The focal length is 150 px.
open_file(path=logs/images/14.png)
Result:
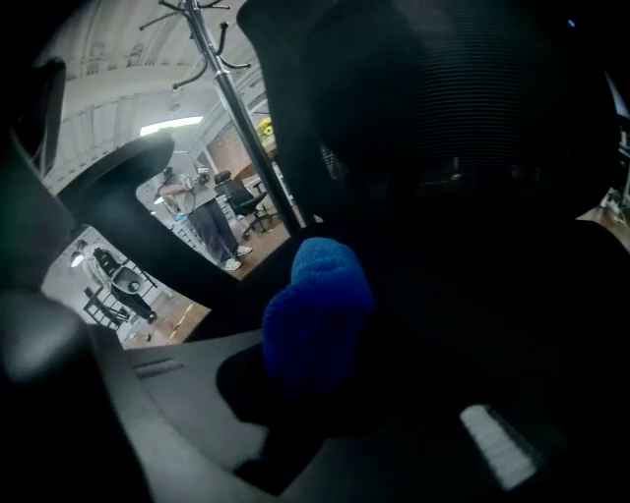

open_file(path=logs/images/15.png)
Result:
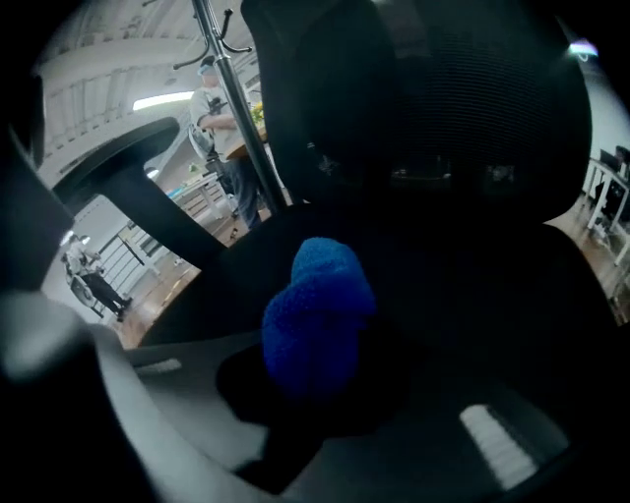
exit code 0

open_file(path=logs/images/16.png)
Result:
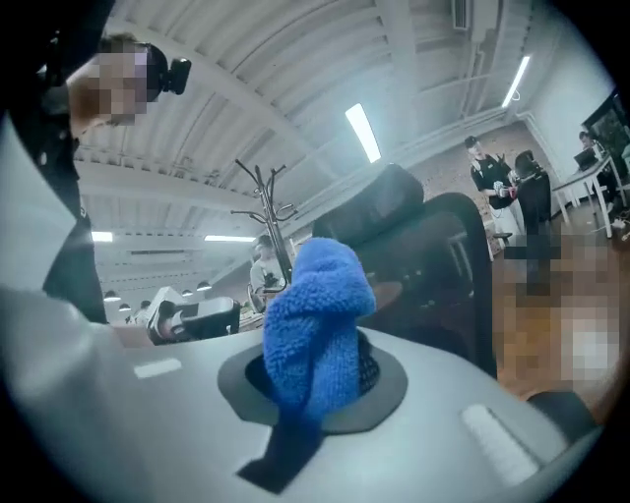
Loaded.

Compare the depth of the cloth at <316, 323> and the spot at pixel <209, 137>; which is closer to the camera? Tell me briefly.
The nearer one is the cloth at <316, 323>.
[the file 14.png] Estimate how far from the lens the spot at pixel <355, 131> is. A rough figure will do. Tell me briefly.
The depth is 12 centimetres.
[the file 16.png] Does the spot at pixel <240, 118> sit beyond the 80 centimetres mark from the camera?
Yep
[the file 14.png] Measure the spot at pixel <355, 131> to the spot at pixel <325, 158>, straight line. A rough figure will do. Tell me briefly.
Roughly 5 centimetres in a straight line.
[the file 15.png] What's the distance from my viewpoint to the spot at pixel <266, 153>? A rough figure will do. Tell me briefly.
About 38 centimetres from the camera.
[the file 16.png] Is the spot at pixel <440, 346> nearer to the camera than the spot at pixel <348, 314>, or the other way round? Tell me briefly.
Pretty sure it's the spot at pixel <348, 314>.
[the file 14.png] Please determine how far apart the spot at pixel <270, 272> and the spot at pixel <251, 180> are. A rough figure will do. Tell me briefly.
It's about 278 centimetres.
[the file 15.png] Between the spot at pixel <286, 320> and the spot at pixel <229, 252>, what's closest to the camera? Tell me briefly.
That's the spot at pixel <286, 320>.
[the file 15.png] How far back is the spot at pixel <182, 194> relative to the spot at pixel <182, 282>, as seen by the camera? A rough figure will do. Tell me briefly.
Around 32 centimetres, I think.
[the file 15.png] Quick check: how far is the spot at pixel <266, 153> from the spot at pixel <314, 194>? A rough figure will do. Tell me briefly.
Best guess: 27 centimetres.
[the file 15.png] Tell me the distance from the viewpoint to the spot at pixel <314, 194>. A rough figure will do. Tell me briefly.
25 centimetres or so.
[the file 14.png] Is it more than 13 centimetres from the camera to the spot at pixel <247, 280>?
Yep
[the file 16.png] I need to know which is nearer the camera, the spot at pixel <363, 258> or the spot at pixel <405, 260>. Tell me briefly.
Going with the spot at pixel <405, 260>.
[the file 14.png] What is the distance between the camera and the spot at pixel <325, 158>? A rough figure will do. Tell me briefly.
Depth: 16 centimetres.
